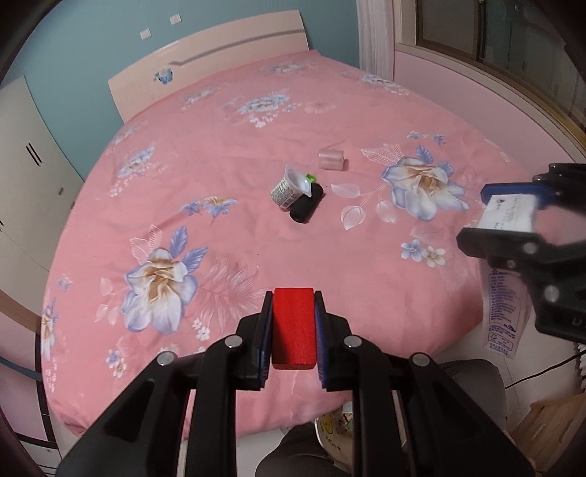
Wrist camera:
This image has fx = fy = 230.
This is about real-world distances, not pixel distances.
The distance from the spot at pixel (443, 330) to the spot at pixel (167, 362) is 0.34 metres.
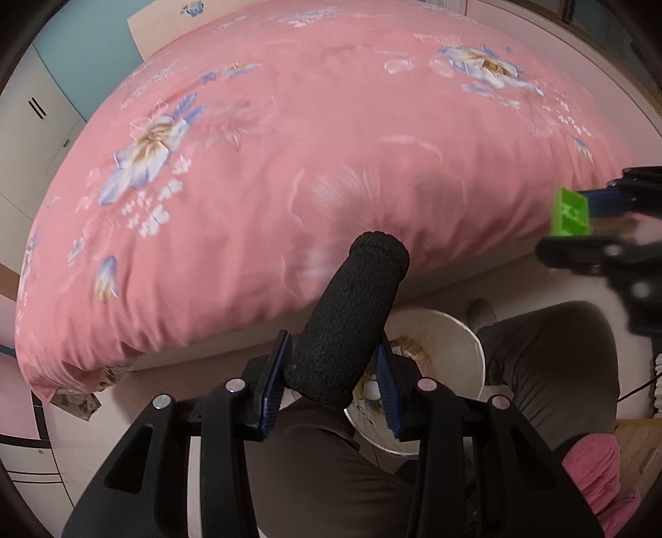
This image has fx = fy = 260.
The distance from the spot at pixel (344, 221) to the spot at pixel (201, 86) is 0.43 metres.
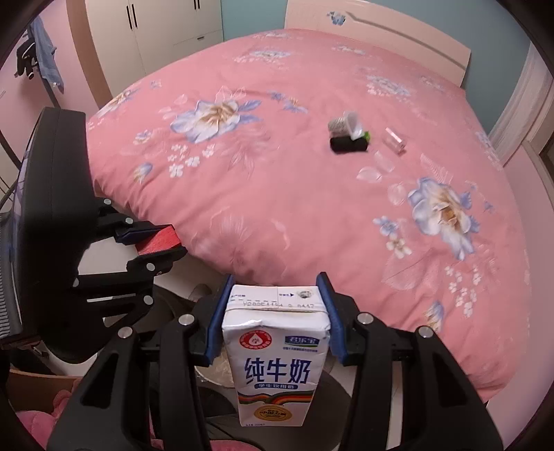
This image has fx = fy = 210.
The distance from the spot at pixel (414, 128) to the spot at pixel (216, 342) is 0.72 metres.
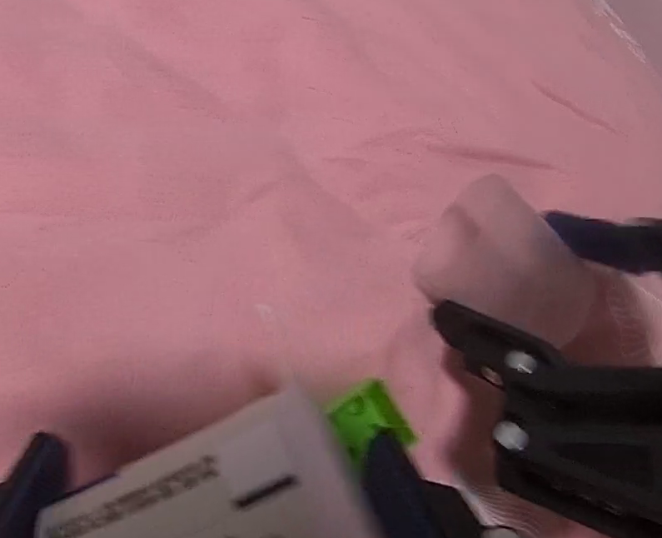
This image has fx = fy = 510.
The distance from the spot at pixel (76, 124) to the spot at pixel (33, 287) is 0.06 metres.
